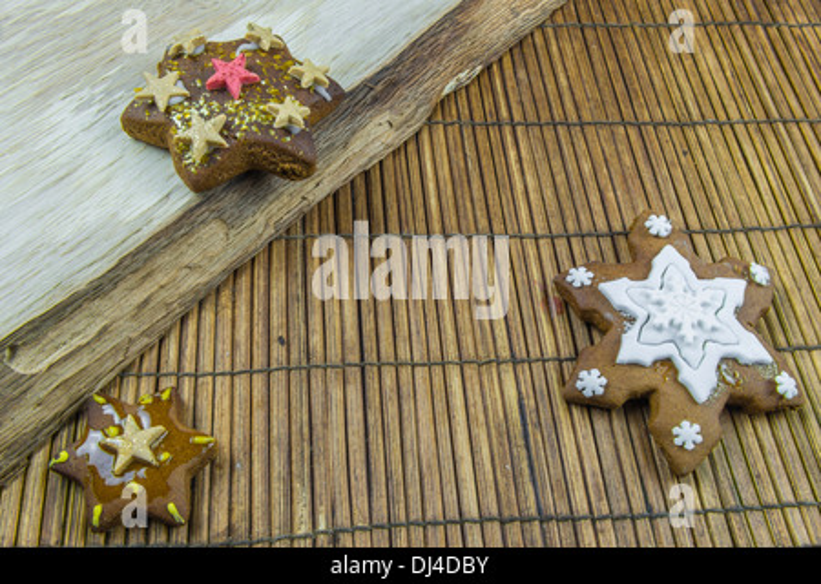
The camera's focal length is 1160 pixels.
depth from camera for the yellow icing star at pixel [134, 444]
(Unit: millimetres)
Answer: 429
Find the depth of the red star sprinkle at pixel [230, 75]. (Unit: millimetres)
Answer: 450
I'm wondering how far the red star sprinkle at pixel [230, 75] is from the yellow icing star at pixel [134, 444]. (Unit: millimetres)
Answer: 145
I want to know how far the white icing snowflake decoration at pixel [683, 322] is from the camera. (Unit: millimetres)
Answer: 456
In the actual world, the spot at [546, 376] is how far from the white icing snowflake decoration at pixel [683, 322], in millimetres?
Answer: 58
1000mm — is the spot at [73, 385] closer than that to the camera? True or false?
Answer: true
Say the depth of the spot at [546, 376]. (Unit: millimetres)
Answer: 466
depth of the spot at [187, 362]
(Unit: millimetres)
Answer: 465
